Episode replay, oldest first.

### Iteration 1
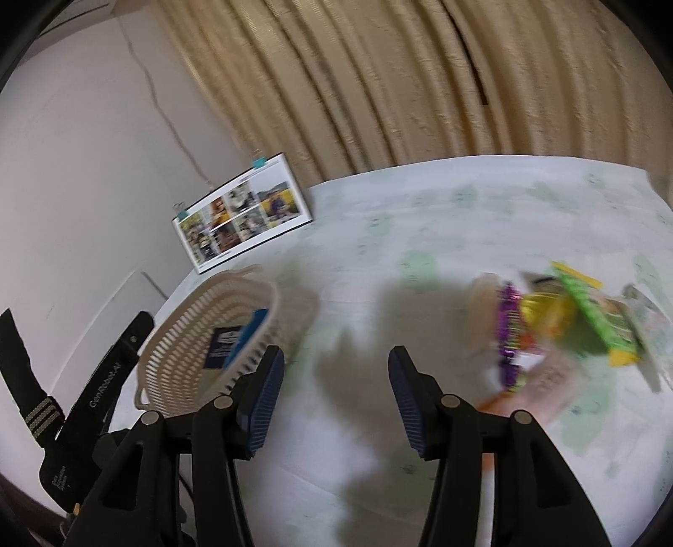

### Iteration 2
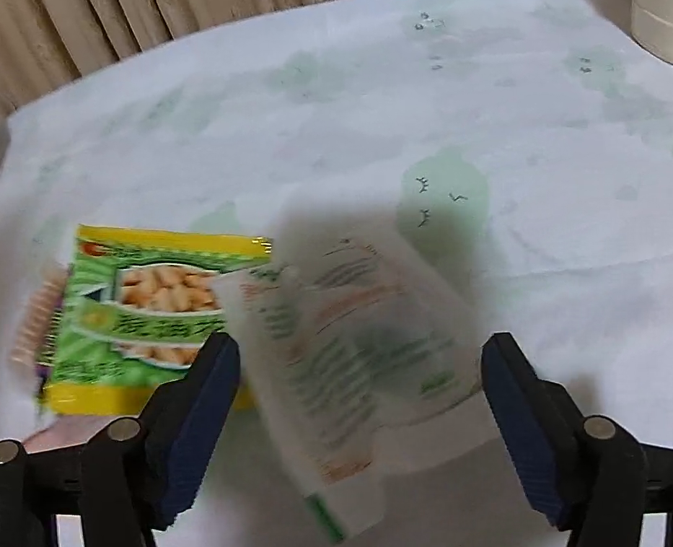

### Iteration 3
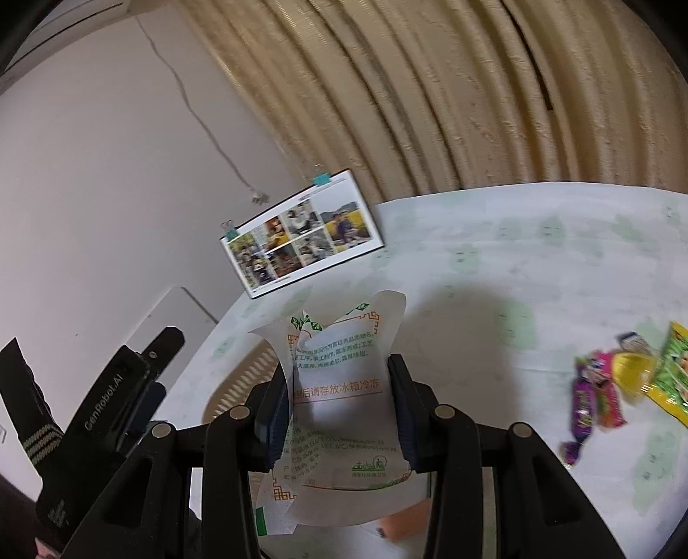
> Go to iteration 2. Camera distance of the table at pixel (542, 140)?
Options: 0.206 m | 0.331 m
0.206 m

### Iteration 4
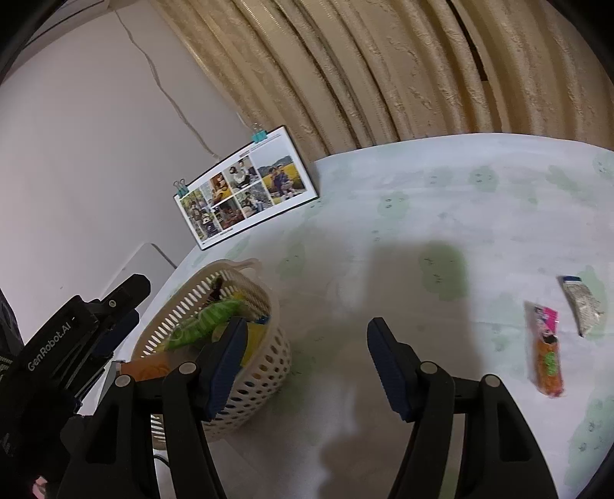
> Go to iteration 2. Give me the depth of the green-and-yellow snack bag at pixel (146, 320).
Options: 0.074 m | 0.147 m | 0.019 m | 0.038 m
0.147 m
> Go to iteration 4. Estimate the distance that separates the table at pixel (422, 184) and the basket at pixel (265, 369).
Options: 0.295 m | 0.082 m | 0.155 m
0.295 m
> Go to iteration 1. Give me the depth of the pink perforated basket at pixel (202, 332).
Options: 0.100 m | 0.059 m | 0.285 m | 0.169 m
0.285 m
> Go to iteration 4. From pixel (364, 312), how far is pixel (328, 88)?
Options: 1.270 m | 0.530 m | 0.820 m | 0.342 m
0.820 m
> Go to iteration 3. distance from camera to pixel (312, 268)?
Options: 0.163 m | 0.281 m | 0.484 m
0.484 m
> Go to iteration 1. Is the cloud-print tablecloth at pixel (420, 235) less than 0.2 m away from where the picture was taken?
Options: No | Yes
No
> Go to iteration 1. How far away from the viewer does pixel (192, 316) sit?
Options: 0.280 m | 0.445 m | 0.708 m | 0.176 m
0.280 m
